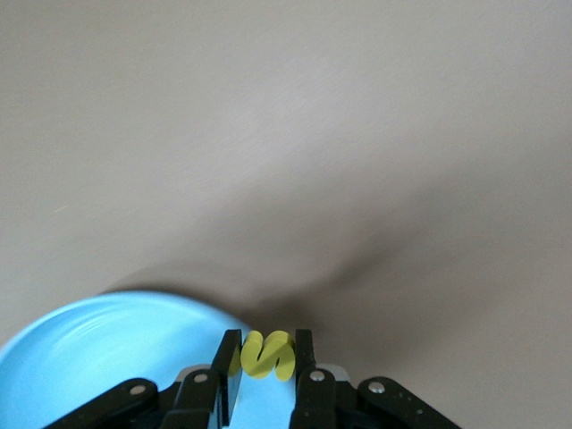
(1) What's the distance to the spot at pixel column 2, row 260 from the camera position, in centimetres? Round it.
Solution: ~21 centimetres
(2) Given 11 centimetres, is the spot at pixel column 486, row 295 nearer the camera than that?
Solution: No
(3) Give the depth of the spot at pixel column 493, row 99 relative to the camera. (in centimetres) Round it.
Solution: ~20 centimetres
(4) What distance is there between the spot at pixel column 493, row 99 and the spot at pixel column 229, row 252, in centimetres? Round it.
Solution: ~18 centimetres
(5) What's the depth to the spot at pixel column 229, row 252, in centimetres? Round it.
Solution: ~21 centimetres
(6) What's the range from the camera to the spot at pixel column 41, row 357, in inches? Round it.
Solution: ~8 inches
